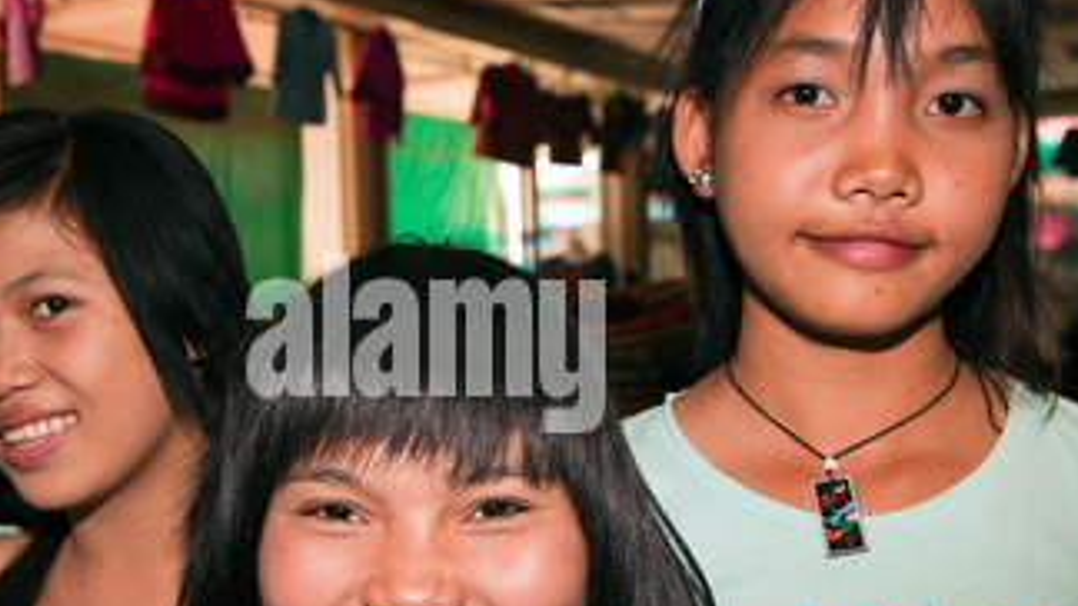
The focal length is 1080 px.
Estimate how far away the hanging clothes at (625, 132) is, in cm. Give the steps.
Edges: (628, 94), (619, 172)
True size ≈ 32.8 cm
Apparent size = √((628 - 619)² + (172 - 94)²) = 79 px
Distance from the camera = focal length · true size / apparent size = 1080 · 32.8 / 79 = 448.4 cm
